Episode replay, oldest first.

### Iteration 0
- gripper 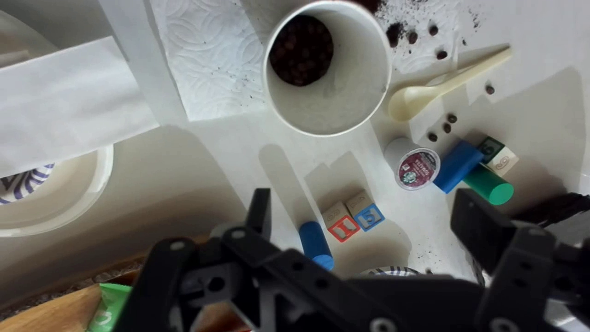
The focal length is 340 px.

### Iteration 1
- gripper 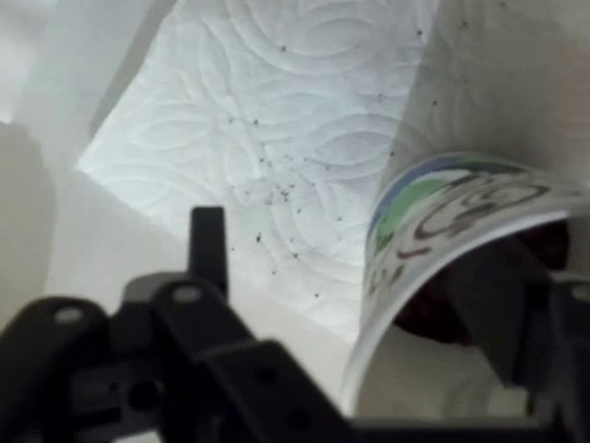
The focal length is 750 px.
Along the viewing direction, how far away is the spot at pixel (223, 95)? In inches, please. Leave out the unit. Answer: 9.3
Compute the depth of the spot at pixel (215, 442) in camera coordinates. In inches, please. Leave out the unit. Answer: 4.0
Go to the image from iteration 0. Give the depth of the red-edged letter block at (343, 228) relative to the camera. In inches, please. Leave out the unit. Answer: 15.3
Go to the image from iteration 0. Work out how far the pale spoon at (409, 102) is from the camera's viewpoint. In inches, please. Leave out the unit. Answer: 14.2
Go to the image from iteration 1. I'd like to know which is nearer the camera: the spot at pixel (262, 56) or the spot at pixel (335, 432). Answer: spot at pixel (335, 432)
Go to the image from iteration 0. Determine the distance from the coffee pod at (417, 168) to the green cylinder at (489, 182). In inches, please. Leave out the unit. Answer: 3.5
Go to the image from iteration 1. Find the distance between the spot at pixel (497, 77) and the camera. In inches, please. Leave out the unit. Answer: 9.4
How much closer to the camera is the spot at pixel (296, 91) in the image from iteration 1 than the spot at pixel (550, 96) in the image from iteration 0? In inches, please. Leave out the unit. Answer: 6.0
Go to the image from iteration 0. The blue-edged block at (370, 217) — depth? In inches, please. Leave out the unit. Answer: 15.3
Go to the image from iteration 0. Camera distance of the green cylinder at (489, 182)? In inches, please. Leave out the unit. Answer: 14.6
